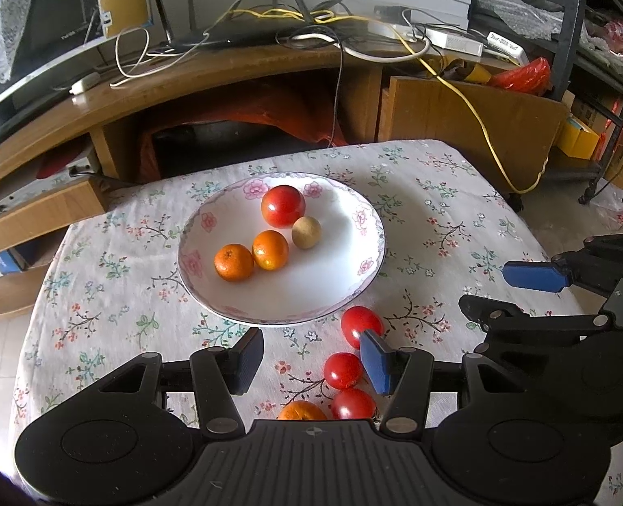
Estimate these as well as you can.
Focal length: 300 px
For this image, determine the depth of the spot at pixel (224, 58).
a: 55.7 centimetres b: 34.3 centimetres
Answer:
b
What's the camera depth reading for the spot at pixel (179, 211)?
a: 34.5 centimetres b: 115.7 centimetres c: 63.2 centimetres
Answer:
a
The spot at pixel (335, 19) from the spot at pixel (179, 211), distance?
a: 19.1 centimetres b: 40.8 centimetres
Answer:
b
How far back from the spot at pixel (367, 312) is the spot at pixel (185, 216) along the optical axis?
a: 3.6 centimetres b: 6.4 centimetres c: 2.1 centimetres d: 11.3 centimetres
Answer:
d
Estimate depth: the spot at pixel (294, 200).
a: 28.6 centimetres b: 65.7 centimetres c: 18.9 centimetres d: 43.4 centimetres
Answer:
a
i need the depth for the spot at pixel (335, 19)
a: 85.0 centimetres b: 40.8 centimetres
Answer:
b
